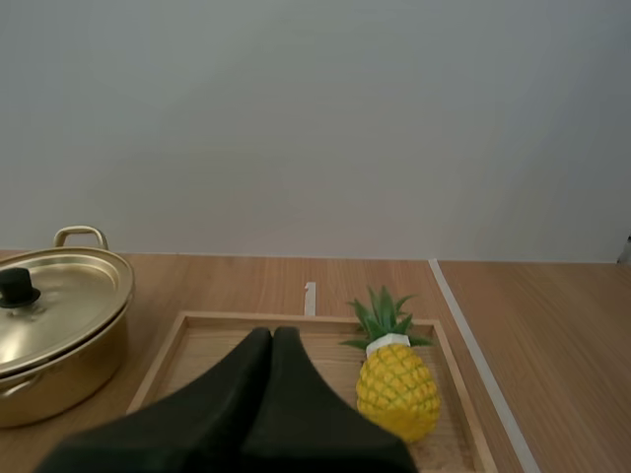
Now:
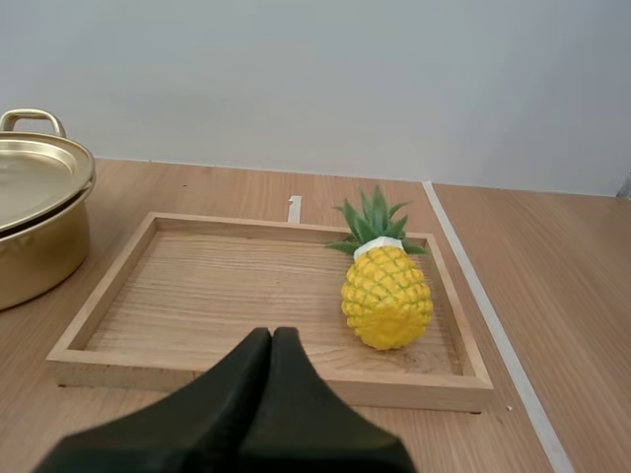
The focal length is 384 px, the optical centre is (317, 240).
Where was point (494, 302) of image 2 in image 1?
[502, 386]
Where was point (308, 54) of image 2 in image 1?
[315, 158]
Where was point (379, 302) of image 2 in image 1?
[389, 403]
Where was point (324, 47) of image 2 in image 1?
[330, 152]
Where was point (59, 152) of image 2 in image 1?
[103, 264]
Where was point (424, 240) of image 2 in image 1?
[431, 327]
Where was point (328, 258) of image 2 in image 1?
[343, 348]
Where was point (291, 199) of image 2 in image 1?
[306, 286]
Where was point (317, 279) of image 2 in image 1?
[334, 371]
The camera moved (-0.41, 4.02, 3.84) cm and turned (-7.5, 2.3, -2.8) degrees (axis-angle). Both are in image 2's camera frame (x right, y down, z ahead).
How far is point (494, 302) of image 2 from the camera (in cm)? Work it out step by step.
Same point in image 1: (502, 386)
Lens distortion: small
With the camera's turn undone = (502, 386) rotated by (7.5, -2.3, 2.8) degrees = (471, 337)
Parallax in y = 337 - 302 = 35 px
Pixels from centre = 337 - 240 = 97 px
Depth = (focal length * move down - pixels from centre * move ahead) / parallax = (384 * 4.02 - 97 * 3.84) / 35 = (1543.68 - 372.48) / 35 = 1171.2 / 35 = 33.5 cm
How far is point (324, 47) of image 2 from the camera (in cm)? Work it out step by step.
Same point in image 1: (330, 152)
Lens distortion: small
With the camera's turn undone = (330, 152) rotated by (7.5, -2.3, 2.8) degrees = (320, 98)
Parallax in y = 98 - 47 = 51 px
Pixels from centre = 98 - 240 = -142 px
Depth = (focal length * move down - pixels from centre * move ahead) / parallax = (384 * 4.02 - (-142) * 3.84) / 51 = (1543.68 - (-545.28)) / 51 = 2088.96 / 51 = 41.0 cm
